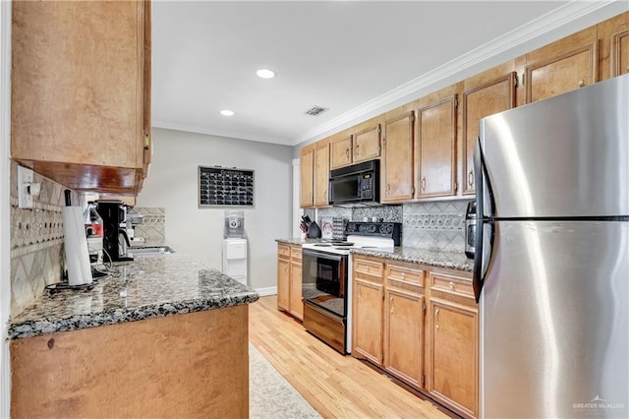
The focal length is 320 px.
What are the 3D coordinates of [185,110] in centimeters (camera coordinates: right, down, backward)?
(-153, -117, -374)

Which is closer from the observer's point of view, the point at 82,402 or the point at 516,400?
the point at 82,402

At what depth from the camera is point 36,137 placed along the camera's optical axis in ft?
2.70

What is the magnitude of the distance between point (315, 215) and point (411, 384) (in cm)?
286

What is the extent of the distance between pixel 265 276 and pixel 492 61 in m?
3.97

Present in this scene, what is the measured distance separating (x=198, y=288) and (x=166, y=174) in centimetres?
357

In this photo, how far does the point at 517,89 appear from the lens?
2.00 metres

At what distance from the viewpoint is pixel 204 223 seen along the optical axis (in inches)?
177

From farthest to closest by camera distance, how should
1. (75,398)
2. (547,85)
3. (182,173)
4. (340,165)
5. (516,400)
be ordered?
(182,173) > (340,165) > (547,85) > (516,400) > (75,398)

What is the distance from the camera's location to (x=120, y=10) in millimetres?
908

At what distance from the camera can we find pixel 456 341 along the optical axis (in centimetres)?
190

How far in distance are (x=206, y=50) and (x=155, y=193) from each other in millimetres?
2400

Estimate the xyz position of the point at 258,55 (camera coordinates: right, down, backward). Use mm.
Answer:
(-435, -1204, -2473)

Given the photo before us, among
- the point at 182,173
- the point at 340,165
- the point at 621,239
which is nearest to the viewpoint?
the point at 621,239

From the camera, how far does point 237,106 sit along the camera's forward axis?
3594 millimetres

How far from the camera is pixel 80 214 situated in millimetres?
1144

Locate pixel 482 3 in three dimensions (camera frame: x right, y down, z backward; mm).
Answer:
(985, -1210, -1856)

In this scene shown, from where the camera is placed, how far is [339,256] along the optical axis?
288 cm

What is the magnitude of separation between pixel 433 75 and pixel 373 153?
854 millimetres

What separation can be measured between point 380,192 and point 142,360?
8.18 feet

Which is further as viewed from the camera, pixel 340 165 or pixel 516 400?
pixel 340 165

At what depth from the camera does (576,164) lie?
3.83ft

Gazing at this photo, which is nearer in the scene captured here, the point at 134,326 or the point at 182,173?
the point at 134,326
